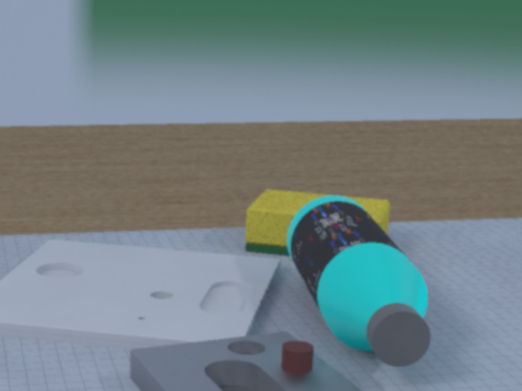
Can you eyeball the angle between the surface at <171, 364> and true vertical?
About 90°.

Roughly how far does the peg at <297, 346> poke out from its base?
About 1.1 cm.

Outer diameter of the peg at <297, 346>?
About 1.6 cm.

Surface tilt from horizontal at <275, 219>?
About 89°.

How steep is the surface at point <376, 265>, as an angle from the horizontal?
About 25°.

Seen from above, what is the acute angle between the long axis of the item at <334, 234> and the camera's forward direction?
About 8°.

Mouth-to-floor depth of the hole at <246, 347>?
About 0.7 cm.

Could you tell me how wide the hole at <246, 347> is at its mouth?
About 2.0 cm.

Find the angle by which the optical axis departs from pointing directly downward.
About 76°.

